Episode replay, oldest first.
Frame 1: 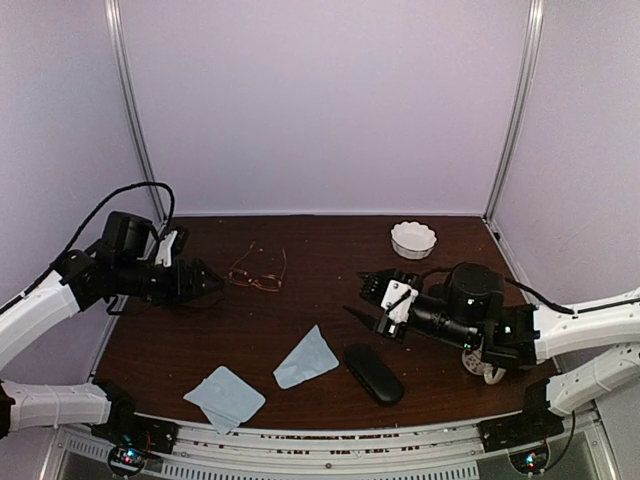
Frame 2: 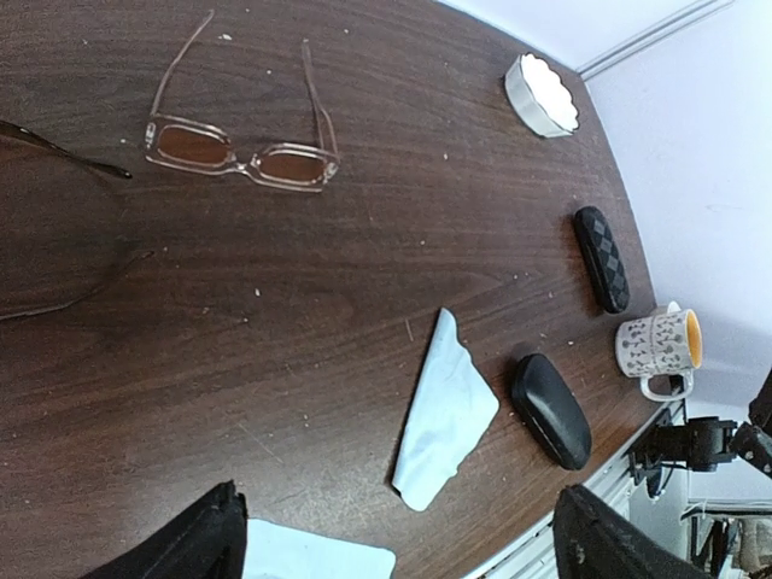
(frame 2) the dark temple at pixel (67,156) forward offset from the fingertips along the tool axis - 16.2 cm
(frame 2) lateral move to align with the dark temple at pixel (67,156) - 23.0 cm left
